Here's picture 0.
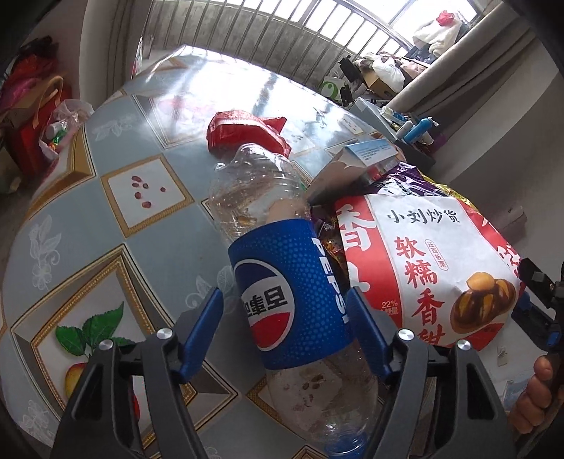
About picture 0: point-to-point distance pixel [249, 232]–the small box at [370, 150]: 170 millimeters
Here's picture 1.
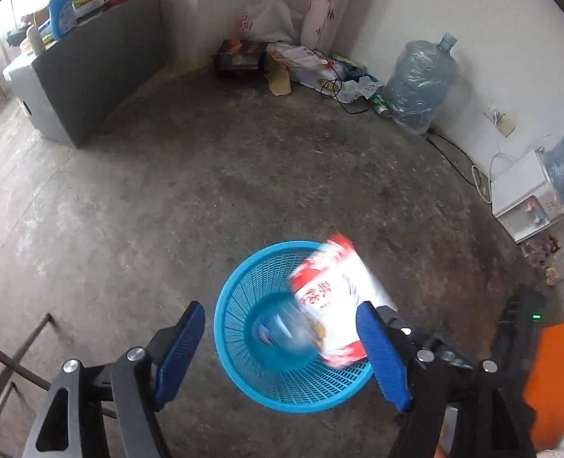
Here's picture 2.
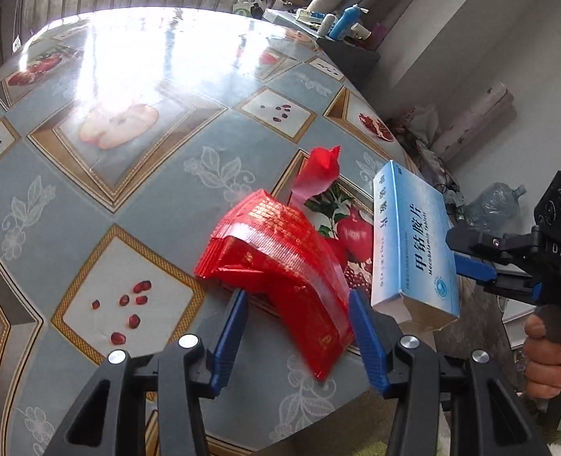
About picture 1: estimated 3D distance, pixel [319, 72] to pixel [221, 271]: 807 millimeters
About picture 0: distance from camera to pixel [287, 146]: 244 millimeters
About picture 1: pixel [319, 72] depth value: 813 millimeters
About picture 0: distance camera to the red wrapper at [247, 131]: 209 millimeters
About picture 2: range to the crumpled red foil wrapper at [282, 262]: 118 millimeters
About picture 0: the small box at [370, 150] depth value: 209 millimeters
